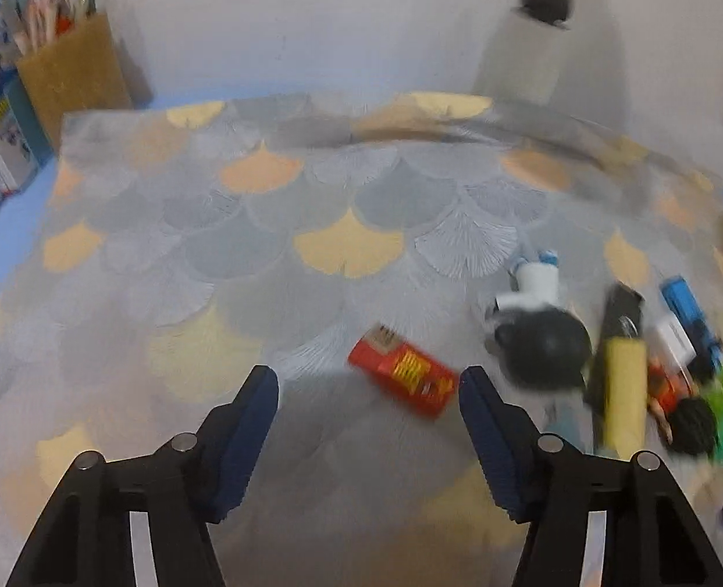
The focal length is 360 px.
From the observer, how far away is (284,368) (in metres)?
0.153

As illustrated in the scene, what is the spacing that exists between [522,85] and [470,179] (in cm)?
8.4

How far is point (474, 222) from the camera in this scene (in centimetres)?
18.8

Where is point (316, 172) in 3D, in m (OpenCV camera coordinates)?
(-0.029, -0.077, 0.218)

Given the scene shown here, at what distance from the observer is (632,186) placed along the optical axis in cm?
23.8

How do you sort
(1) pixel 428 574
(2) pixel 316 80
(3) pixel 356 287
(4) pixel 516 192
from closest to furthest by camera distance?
(1) pixel 428 574
(3) pixel 356 287
(4) pixel 516 192
(2) pixel 316 80

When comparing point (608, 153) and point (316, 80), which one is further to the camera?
point (316, 80)

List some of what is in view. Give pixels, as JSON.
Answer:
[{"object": "brown pen holder", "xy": [71, 72]}]

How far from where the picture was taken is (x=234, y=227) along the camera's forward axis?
19.4 centimetres

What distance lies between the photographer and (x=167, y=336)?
15.6cm

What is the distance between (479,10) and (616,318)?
25.4 cm

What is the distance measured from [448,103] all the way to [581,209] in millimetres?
114

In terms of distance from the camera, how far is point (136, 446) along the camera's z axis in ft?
0.412

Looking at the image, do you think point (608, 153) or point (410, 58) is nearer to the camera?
point (608, 153)

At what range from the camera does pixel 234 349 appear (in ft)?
0.511

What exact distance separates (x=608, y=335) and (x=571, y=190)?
0.108 meters

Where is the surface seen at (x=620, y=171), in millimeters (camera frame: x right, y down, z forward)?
(225, -103, 236)

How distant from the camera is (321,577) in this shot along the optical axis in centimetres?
10.5
